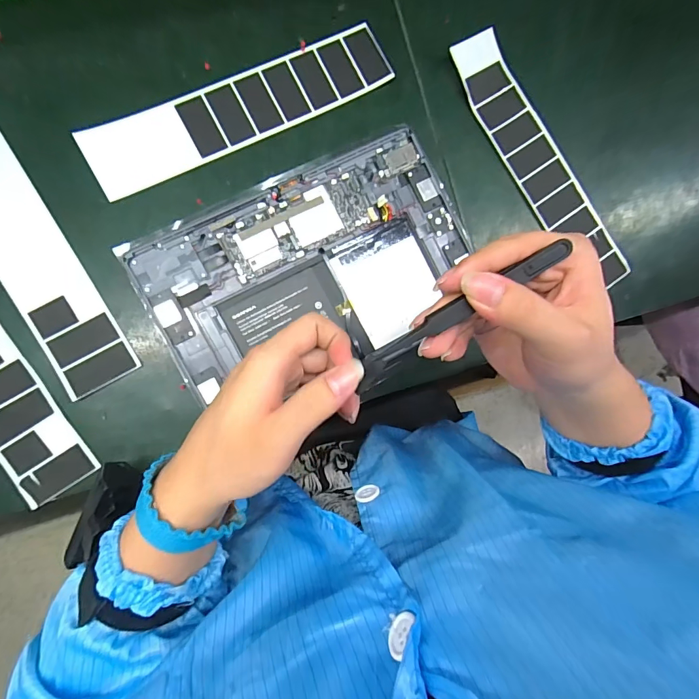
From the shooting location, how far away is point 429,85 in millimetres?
369

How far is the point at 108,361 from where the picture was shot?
1.056 ft

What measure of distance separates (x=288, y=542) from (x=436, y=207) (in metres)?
0.291

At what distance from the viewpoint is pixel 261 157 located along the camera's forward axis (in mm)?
345

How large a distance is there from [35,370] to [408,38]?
42.9 cm

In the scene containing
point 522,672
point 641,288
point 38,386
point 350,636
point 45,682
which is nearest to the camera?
point 522,672

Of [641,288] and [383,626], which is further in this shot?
[641,288]

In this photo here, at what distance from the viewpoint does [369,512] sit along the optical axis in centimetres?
29.6

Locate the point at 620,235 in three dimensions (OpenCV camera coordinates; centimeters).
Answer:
(26.8, -11.2, 39.4)

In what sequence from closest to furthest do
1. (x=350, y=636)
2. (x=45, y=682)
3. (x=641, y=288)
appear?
1. (x=350, y=636)
2. (x=45, y=682)
3. (x=641, y=288)

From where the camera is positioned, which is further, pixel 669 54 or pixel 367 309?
pixel 669 54

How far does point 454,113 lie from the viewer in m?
0.370

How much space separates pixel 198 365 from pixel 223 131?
7.92 inches

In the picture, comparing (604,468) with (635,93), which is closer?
(604,468)

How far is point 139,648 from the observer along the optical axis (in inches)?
9.01

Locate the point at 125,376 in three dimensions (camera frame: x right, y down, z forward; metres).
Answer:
(-0.182, 0.022, 0.324)

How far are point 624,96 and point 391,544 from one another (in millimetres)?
473

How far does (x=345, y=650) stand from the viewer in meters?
0.194

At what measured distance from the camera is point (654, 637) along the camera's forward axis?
170 mm

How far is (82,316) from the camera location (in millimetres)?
322

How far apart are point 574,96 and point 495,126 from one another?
0.090m

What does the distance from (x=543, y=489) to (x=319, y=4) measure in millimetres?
442

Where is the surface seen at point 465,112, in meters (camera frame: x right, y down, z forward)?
(0.108, -0.220, 0.371)
